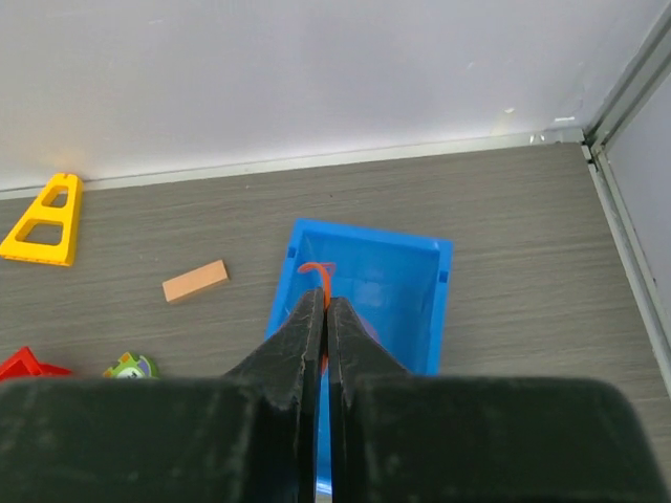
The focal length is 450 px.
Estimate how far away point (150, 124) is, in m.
0.542
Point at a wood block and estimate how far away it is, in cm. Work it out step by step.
Location: (181, 287)
Endpoints: (165, 294), (225, 269)
Size in the image = sqrt((225 - 165)^2 + (294 - 269)^2) = 65 px
Physical size ≈ 7.6 cm
Distance = focal length * physical size / size in the image = 450 * 7.6 / 65 = 52.6 cm
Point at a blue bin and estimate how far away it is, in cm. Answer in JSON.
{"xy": [391, 264], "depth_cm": 47.3}
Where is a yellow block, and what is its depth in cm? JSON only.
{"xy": [18, 250], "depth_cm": 56.4}
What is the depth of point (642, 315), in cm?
49.3
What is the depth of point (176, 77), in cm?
48.0
